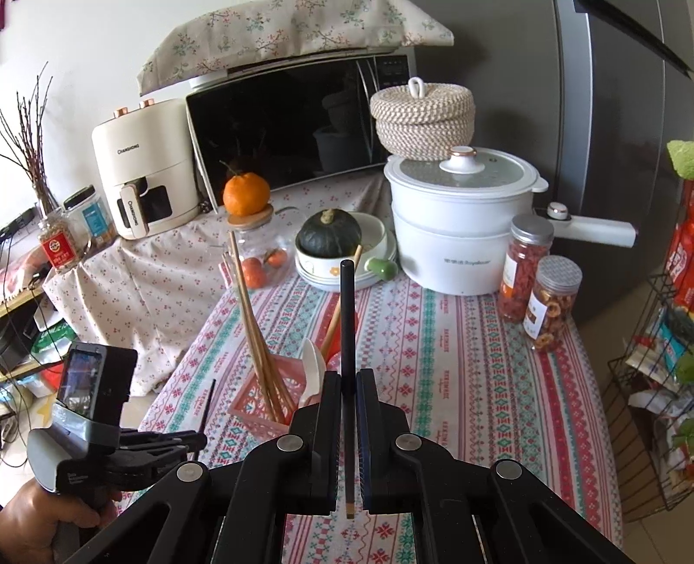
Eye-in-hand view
Prompt: Not the pixel distance, the real one: how far is the point at (194, 271) from the point at (191, 72)? (in centimeters) A rough figure will do.
Response: 46 centimetres

Prompt: Not the pixel distance, the real one: how far is the point at (342, 40) from the point at (426, 145)? (in centimeters) A rough figure will do.
Response: 29 centimetres

Prompt: Not the pixel distance, the real one: how far is the point at (237, 223) from the point at (299, 277)? (in centimeters) A rough figure will do.
Response: 15 centimetres

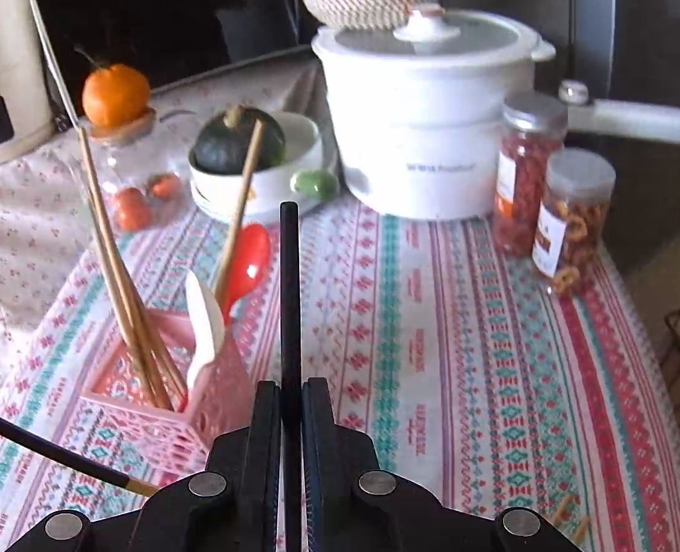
Prompt: Not the pixel distance, the real one: how far is the point at (515, 211) from the point at (573, 237)? (in centimeters) A rough figure will do.
Response: 7 centimetres

Prompt: Not the pixel distance, the real one: how far is the point at (491, 262) from the point at (3, 534)? (in centimeters) A rough figure will do.
Response: 50 centimetres

Prompt: Not the pixel distance, the real one: how far is the point at (394, 338) from the point at (372, 510)? (in centimeters) A rough figure will do.
Response: 30 centimetres

